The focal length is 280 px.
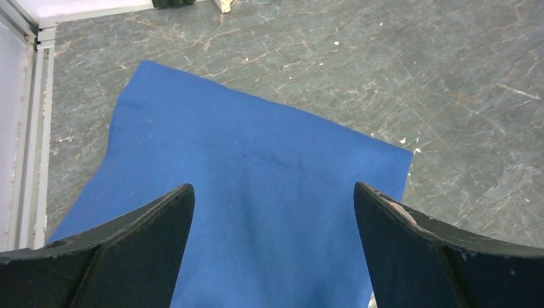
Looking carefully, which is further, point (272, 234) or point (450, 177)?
point (450, 177)

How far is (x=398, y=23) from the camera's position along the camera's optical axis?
500 mm

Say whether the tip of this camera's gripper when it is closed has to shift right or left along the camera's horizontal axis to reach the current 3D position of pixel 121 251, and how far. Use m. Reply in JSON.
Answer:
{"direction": "left", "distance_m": 0.042}

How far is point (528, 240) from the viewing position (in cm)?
35.9

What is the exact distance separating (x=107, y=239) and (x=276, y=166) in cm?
23.3

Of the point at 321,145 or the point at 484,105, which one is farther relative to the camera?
the point at 484,105

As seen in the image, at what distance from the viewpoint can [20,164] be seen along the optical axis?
0.407 metres

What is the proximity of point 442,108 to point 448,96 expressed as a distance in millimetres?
26

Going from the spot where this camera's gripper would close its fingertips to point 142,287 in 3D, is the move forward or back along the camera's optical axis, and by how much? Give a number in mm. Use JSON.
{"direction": "back", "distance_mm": 59}

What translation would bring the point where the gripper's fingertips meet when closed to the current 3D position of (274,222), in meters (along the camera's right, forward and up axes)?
(0.000, 0.139, -0.052)

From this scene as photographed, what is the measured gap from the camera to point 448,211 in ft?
1.215

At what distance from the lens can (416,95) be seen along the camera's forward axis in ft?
1.444

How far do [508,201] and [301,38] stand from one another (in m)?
0.396

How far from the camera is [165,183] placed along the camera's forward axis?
0.971 ft

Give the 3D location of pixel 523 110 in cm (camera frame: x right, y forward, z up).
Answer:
(39.2, 43.7, 7.0)

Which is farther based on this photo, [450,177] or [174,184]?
[450,177]

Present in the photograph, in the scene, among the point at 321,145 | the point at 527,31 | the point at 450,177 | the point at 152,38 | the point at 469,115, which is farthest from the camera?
the point at 527,31

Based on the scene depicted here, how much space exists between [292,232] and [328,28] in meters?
0.373

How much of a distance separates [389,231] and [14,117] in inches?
22.31

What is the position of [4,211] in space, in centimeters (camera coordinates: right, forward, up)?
(-37.3, 37.8, -7.8)

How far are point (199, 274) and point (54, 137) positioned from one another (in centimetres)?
30.8

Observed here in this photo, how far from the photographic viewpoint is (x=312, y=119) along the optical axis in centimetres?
32.7

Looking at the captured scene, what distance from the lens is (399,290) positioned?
0.310 ft

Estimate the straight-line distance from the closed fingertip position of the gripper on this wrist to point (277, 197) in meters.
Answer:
0.149

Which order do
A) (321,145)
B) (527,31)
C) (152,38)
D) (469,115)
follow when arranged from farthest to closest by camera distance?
1. (527,31)
2. (152,38)
3. (469,115)
4. (321,145)

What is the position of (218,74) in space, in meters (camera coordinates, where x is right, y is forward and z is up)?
(-0.093, 0.443, 0.129)

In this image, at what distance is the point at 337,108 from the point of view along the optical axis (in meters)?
0.426
